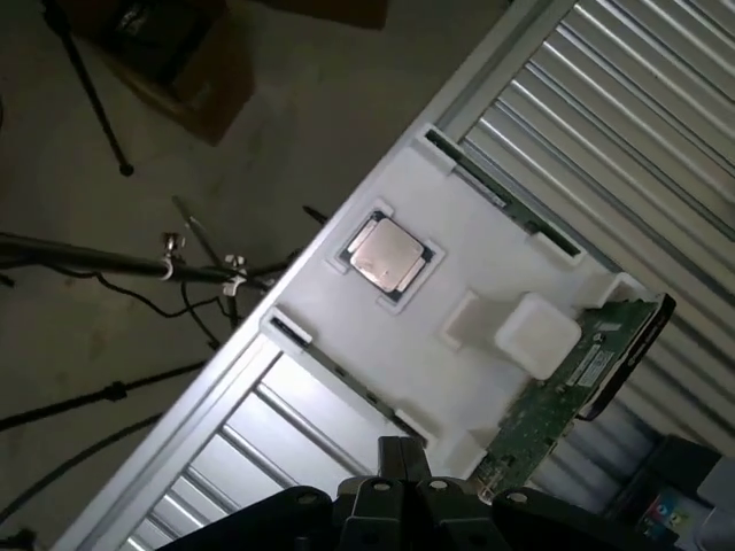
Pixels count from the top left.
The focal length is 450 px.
Is the square silver processor chip located at (386, 255) small enough across to fit a 10 cm opening? Return a boolean. True
Tell me the distance between the green expansion card located at (618, 332) and the white parts holder located at (524, 330). Roughly is fine. Measured point to point, the green expansion card located at (618, 332) and the white parts holder located at (524, 330) are 12 cm apart.
Which one is deeper in the image, the green expansion card located at (618, 332) or the white parts holder located at (524, 330)? Between the white parts holder located at (524, 330) and the green expansion card located at (618, 332), the greater distance from the camera belongs to the green expansion card.
